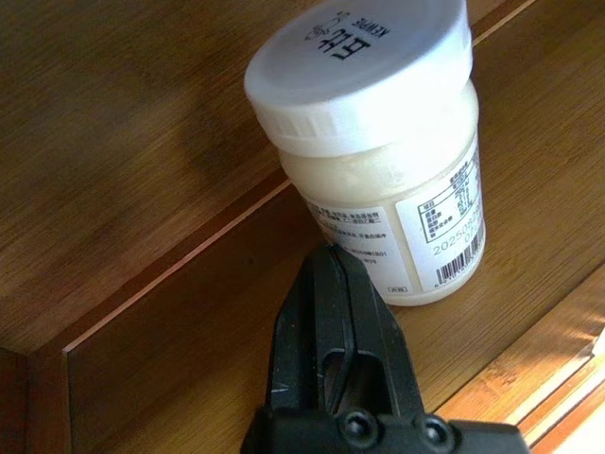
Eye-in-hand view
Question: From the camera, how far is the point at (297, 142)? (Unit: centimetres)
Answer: 8.8 centimetres

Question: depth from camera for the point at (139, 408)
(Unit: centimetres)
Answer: 15.3 centimetres

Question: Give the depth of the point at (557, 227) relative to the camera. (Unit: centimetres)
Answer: 13.4 centimetres

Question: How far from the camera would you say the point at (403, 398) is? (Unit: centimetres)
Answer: 6.5 centimetres

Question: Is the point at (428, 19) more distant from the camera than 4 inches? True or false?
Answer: False

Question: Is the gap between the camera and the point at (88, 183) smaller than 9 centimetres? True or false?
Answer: False

